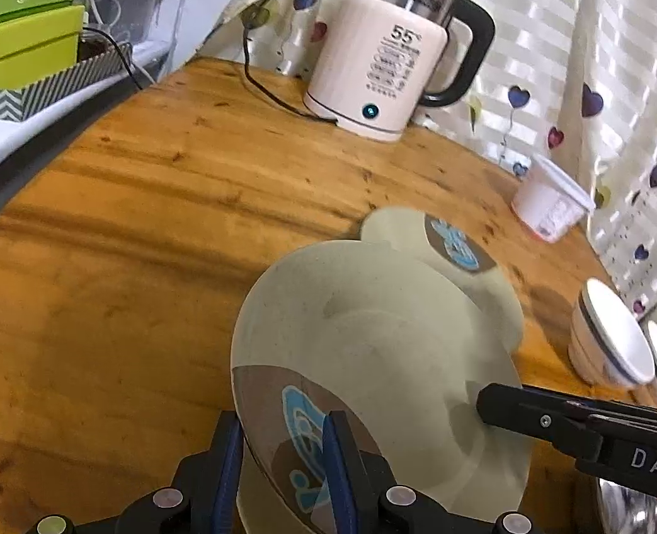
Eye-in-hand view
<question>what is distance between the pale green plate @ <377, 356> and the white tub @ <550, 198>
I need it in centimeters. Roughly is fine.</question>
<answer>The white tub @ <550, 198> lies at a distance from the pale green plate @ <377, 356> of about 43 cm.</answer>
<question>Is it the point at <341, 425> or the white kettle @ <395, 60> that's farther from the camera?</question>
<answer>Comparing the point at <341, 425> with the white kettle @ <395, 60>, the object at greater depth is the white kettle @ <395, 60>.</answer>
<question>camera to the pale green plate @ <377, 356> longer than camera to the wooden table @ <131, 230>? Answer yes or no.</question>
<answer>No</answer>
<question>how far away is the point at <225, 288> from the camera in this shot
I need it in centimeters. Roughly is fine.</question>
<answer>In camera coordinates, the point at <225, 288> has a depth of 22 cm.</answer>
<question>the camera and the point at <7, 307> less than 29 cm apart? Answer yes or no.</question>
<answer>Yes</answer>
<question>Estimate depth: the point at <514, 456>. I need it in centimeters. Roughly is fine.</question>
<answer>From the lens, the point at <514, 456> is about 15 cm away.</answer>
